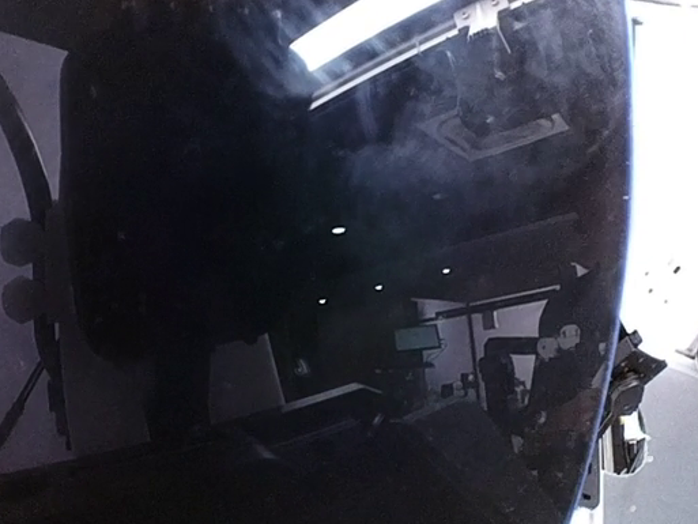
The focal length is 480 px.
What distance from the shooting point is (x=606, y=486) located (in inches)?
15.61

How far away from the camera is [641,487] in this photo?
0.40 m

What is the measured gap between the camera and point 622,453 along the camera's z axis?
0.43 meters

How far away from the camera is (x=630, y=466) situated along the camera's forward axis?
0.42 metres

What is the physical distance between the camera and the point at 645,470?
416 mm
